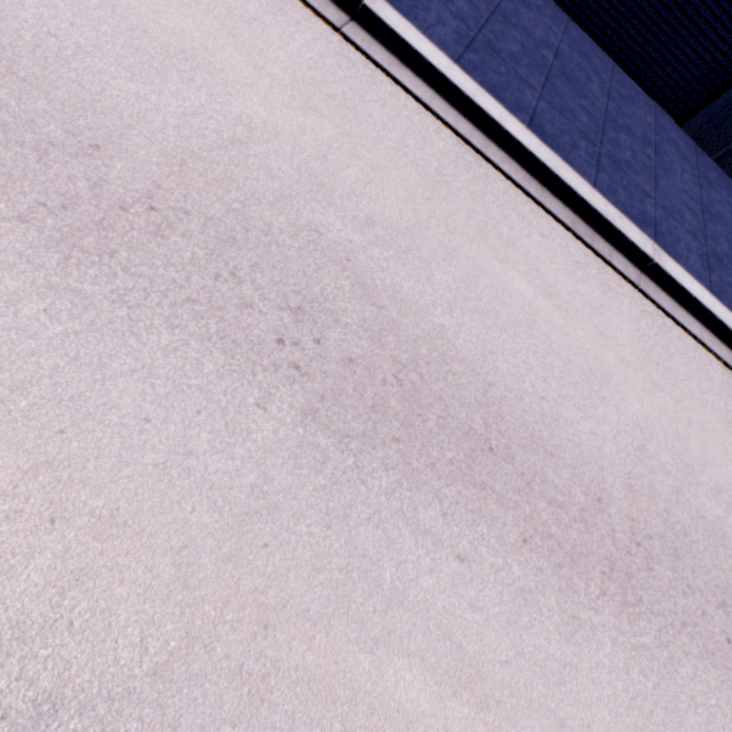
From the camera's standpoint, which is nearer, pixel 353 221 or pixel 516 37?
pixel 353 221

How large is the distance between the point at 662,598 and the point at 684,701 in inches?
29.0

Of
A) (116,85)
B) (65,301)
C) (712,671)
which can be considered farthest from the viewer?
(712,671)

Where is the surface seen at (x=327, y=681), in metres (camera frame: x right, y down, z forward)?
(-0.21, 1.75, 2.70)

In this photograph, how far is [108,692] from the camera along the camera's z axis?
7.47ft

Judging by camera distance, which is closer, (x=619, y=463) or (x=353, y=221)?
(x=353, y=221)

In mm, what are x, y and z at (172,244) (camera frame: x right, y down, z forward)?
(-1337, -856, 3205)

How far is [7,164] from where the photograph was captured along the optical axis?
2890 mm

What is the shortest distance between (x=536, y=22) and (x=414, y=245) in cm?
626

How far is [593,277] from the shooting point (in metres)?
5.69

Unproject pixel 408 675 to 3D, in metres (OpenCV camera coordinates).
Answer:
(0.27, 1.88, 2.92)

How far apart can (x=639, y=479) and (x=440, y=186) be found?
3.69 m

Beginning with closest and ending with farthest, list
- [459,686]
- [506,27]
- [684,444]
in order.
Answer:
1. [459,686]
2. [684,444]
3. [506,27]

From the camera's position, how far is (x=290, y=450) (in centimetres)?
307

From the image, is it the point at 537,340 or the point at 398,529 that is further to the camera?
the point at 537,340

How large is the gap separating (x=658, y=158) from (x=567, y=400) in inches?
239

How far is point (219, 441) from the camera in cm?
289

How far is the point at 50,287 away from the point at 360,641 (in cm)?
279

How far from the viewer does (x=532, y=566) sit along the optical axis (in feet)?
11.9

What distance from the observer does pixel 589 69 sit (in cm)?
783

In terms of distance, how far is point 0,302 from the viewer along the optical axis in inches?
103

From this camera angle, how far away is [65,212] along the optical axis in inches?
116

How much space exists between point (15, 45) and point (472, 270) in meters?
4.03
